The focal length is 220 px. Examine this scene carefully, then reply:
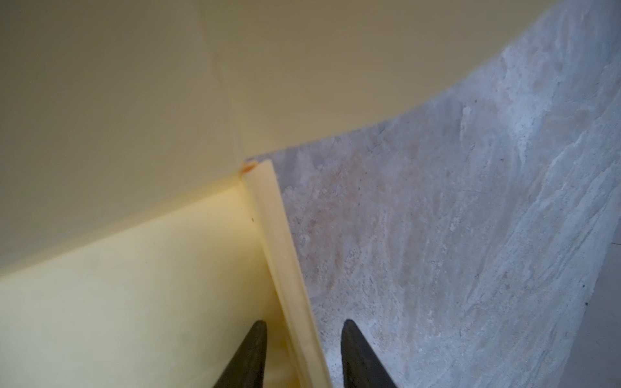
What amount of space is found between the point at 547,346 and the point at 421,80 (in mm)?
330

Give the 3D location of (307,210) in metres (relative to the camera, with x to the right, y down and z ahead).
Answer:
(0.004, 0.001, 0.108)

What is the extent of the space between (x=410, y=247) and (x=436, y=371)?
0.106 metres

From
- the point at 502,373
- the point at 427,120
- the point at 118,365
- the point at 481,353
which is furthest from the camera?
the point at 502,373

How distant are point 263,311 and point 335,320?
4.7 centimetres

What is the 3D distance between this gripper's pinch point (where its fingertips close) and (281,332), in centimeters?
1.4

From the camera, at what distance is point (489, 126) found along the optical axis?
0.153 m

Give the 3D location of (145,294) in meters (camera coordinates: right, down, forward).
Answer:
(-0.057, 0.030, 0.081)

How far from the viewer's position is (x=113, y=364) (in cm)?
8.0

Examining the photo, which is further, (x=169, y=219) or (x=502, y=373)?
(x=502, y=373)

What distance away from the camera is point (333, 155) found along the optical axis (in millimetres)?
109

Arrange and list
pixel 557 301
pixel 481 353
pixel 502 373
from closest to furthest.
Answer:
pixel 481 353
pixel 502 373
pixel 557 301

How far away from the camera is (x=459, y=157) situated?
0.146 metres

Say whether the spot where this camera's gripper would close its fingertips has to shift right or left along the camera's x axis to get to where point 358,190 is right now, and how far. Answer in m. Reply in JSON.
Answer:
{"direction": "right", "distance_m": 0.033}

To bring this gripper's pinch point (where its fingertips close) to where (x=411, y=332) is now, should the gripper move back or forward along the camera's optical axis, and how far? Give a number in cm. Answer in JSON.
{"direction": "forward", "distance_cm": 5.8}

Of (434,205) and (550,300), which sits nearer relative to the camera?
(434,205)

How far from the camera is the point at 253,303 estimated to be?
9.8 cm

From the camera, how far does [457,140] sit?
0.468 feet

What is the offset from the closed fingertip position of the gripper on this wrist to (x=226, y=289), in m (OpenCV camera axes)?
(-0.030, -0.018, -0.002)

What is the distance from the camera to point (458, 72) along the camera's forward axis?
13.4 cm

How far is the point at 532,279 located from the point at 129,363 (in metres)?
0.319

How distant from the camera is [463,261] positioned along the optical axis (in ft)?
0.538

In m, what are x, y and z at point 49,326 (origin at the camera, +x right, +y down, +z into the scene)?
(-0.084, 0.036, 0.073)

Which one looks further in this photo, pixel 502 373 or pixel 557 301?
pixel 557 301

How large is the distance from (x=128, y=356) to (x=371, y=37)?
166mm

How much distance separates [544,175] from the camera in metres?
0.192

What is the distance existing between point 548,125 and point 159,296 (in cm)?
29.7
